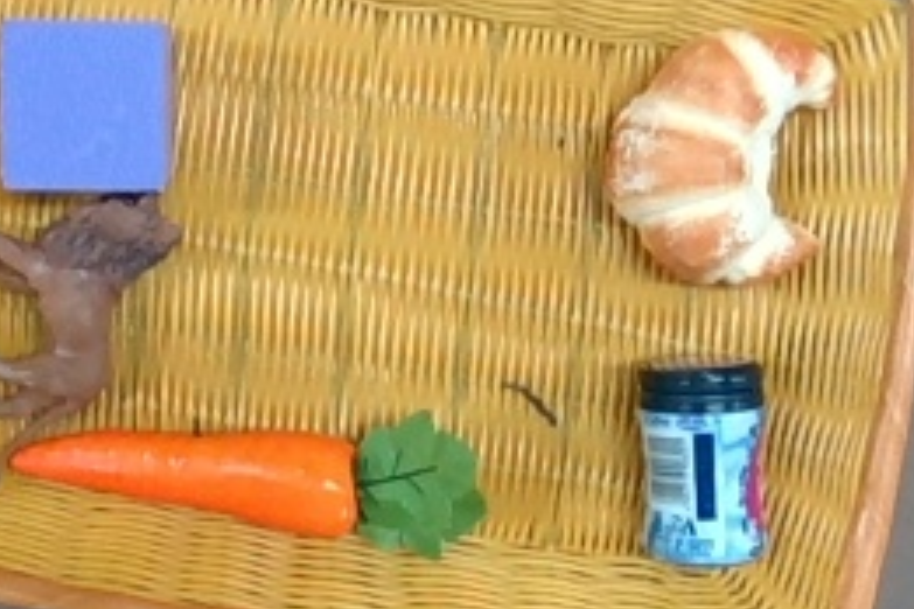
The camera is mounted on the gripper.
Does the purple cube located at [82, 82] surpass 100 millimeters in width? Yes or no? Answer: No.
Find the real distance, not the image one, between the basket located at [411, 57] and the purple cube located at [82, 82]. Answer in a sentence. Answer: The estimated distance from the purple cube located at [82, 82] to the basket located at [411, 57] is 137 millimeters.
